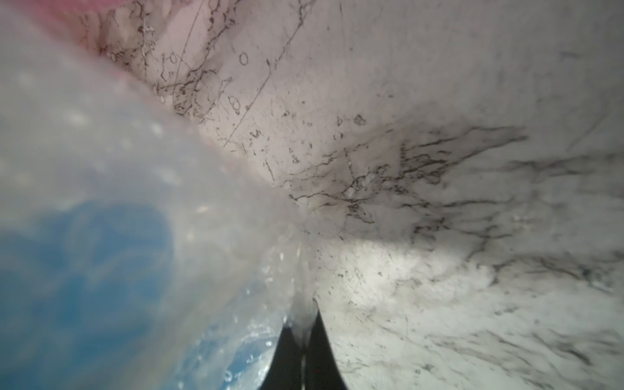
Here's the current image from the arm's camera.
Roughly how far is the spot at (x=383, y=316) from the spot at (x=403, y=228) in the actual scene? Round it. Roughly 5 centimeters.
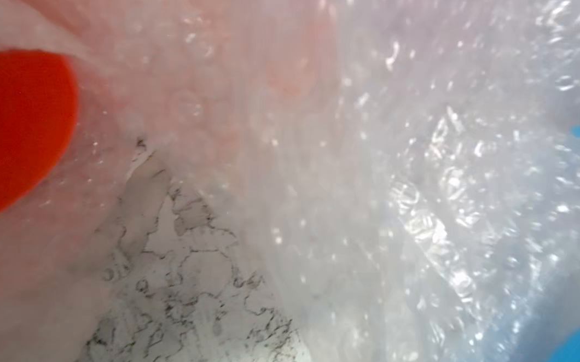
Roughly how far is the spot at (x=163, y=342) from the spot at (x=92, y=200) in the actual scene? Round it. Roughly 7 centimeters.
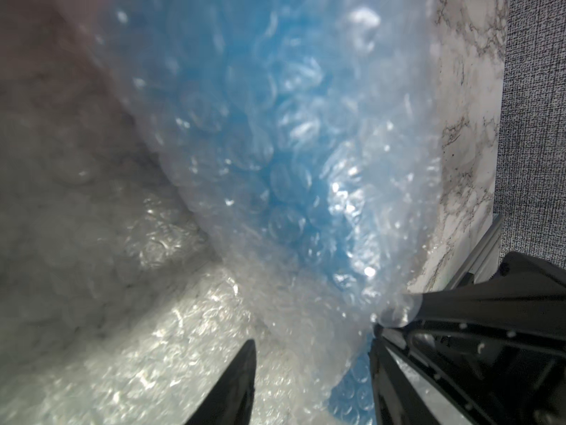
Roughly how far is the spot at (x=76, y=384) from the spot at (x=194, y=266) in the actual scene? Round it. Roughly 6 centimeters.
